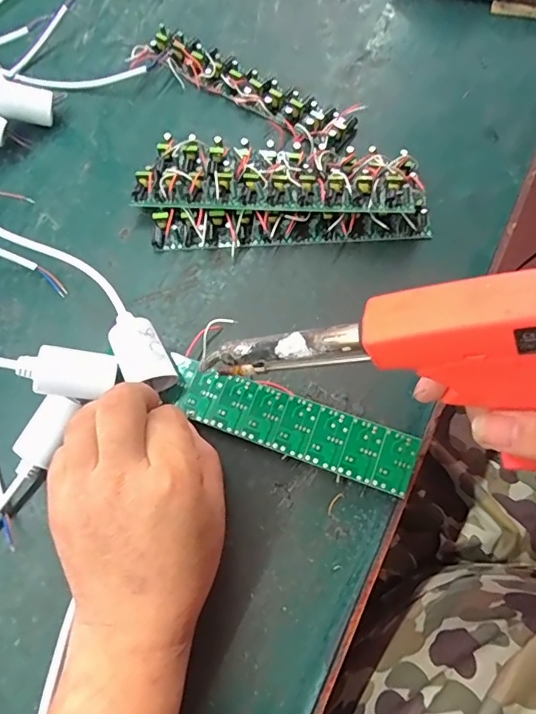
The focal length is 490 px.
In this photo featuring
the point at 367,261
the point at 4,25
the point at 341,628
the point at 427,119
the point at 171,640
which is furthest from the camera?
the point at 4,25

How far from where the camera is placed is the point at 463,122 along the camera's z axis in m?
0.41

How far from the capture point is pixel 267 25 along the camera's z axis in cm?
45.7

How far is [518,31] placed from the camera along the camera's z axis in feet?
1.44

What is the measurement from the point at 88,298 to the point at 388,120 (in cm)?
28.0

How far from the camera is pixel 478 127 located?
405mm

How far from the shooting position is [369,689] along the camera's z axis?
0.999 ft

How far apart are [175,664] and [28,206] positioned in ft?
1.11

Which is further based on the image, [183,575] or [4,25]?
[4,25]

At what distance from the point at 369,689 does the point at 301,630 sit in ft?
0.24

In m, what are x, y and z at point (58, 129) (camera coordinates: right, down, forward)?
(-0.178, -0.193, 0.419)

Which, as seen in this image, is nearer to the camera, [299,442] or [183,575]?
[183,575]

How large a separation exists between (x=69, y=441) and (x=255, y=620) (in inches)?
5.66

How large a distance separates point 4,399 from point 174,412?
0.481 feet

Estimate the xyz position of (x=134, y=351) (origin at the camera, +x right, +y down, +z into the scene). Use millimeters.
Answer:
(-81, -3, 299)

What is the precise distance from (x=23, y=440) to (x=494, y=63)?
18.72 inches

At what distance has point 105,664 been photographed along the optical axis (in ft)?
0.73

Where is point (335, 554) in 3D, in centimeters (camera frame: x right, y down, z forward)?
(4.0, 11.6, 28.9)

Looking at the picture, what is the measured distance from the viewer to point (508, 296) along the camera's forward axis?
18.8cm

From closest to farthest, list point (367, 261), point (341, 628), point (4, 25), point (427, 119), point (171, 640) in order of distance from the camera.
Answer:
point (171, 640) → point (341, 628) → point (367, 261) → point (427, 119) → point (4, 25)

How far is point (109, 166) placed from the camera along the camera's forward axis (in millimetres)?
402

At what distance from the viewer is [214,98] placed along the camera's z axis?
1.389 ft

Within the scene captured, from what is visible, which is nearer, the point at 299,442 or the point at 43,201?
the point at 299,442
